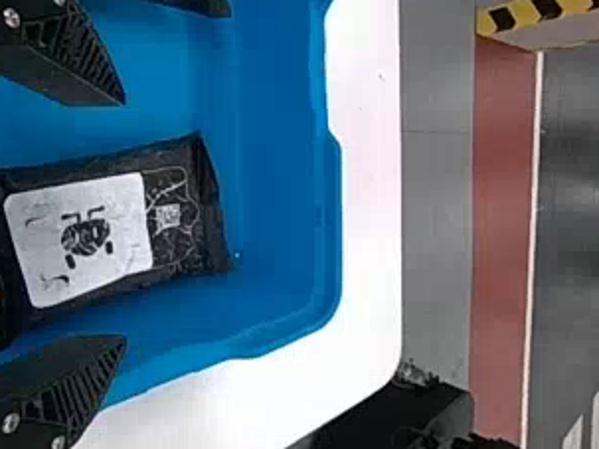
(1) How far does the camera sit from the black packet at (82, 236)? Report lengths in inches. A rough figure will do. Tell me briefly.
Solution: Depth: 8 in.
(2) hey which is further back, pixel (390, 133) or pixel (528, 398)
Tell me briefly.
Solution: Pixel (528, 398), by depth.
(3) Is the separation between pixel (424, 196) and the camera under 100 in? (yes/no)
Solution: yes
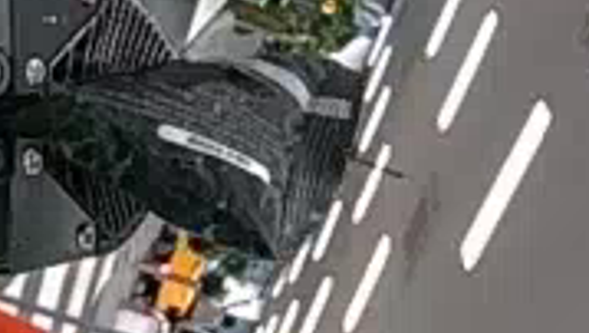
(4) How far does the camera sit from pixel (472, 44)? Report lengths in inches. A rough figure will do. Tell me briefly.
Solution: Depth: 270 in.
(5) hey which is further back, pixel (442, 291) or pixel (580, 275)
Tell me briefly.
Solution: Pixel (442, 291), by depth.
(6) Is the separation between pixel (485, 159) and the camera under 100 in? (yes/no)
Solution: no
